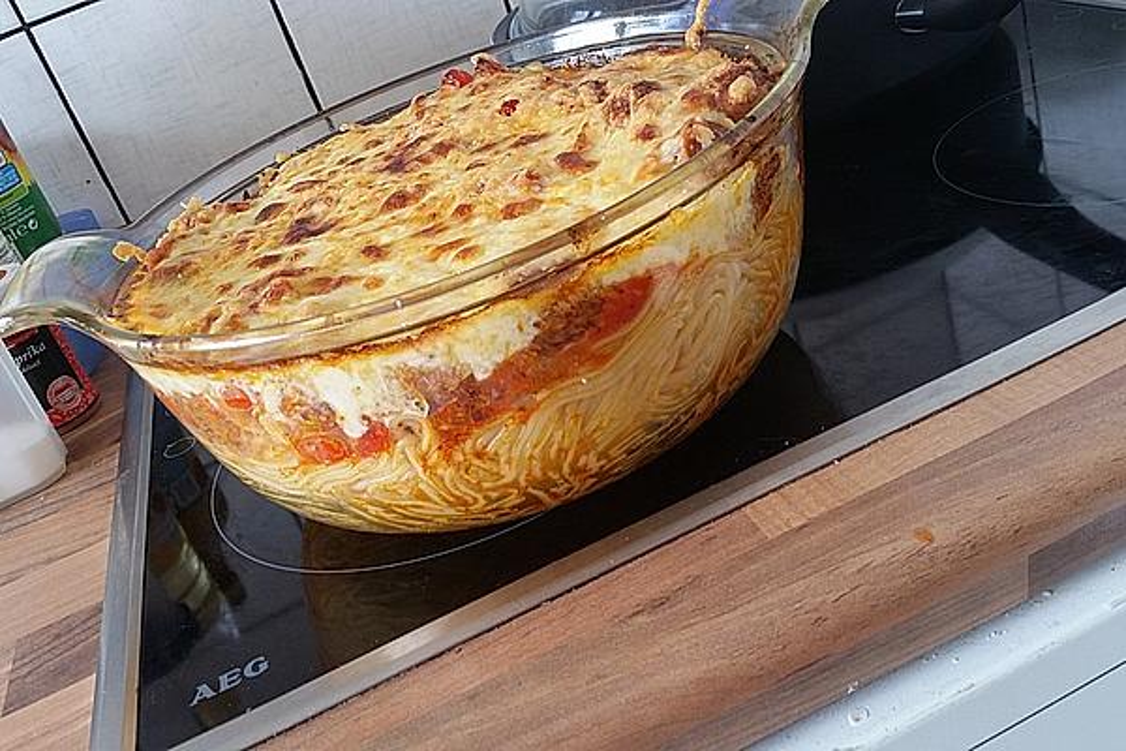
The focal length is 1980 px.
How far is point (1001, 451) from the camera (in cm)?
68.7
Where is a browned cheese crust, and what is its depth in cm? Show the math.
Location: (436, 190)
Edge pixels: (115, 308), (768, 66)
Size in the image = √((768 - 115)² + (308 - 66)²) = 696 px
True size ≈ 26.7 cm
Distance = focal length × true size / size in the image = 1980 × 26.7 / 696 = 76.0 cm
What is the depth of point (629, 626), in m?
0.674
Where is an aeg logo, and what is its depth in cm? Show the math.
Location: (231, 678)
Edge pixels: (190, 705), (267, 661)
Size in the image = √((267 - 190)² + (705 - 661)²) = 89 px
True size ≈ 3.2 cm
Distance = focal length × true size / size in the image = 1980 × 3.2 / 89 = 71.2 cm
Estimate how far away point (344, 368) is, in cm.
67.6
